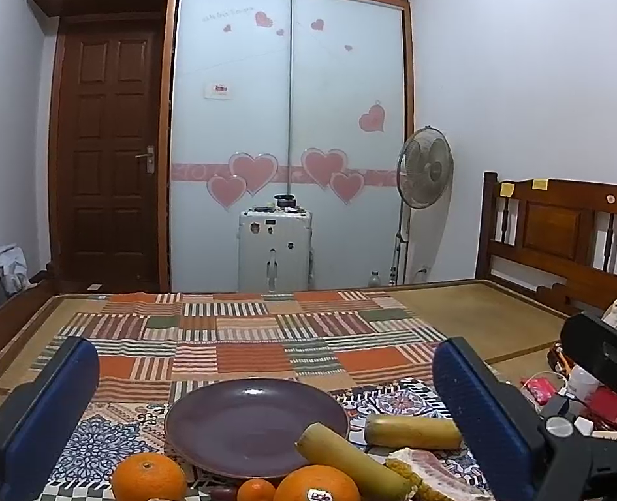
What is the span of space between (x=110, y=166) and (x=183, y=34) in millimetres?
1087

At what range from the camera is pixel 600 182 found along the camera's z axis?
117.0 centimetres

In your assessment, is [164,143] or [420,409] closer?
[420,409]

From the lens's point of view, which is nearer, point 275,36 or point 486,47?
point 486,47

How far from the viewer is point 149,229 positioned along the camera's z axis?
267.9cm

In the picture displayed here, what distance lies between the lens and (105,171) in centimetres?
253.3

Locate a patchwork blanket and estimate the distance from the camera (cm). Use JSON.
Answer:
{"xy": [253, 334], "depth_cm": 115.2}

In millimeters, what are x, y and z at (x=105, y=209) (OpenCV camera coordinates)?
(-1432, -283, 2577)

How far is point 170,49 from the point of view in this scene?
6.490 ft

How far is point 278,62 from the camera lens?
2.193 meters

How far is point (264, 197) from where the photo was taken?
2317 millimetres

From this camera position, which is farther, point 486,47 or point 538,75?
point 486,47

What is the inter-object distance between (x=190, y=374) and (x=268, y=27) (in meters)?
2.051

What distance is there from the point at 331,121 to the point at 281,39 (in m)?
0.590

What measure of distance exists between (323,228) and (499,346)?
1493 millimetres

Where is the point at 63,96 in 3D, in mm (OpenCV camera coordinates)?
(-1752, -1099, 2343)

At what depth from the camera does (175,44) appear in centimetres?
201.3

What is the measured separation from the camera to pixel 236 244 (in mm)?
2315

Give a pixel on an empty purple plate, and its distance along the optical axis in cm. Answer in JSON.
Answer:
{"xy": [256, 425], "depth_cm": 41.6}
